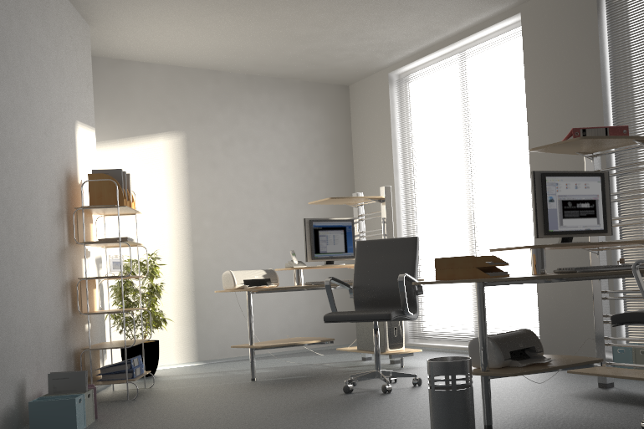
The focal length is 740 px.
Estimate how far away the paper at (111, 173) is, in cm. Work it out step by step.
Edges: (91, 171), (125, 185)
True size ≈ 27.0 cm
Size in pixels = √((125 - 91)² + (185 - 171)²) = 37 px
Depth = focal length · true size / size in pixels = 740 · 27.0 / 37 = 540.0 cm
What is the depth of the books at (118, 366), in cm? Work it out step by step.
Edges: (101, 374), (142, 361)
True size ≈ 32.5 cm
Size in pixels = √((142 - 101)² + (374 - 361)²) = 43 px
Depth = focal length · true size / size in pixels = 740 · 32.5 / 43 = 559.3 cm
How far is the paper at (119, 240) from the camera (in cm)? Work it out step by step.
Edges: (98, 239), (134, 239)
True size ≈ 27.5 cm
Size in pixels = 134 - 98 = 36 px
Depth = focal length · true size / size in pixels = 740 · 27.5 / 36 = 565.3 cm
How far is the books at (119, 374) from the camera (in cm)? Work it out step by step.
Edges: (100, 381), (144, 370)
True size ≈ 34.3 cm
Size in pixels = √((144 - 100)² + (381 - 370)²) = 45 px
Depth = focal length · true size / size in pixels = 740 · 34.3 / 45 = 564.0 cm
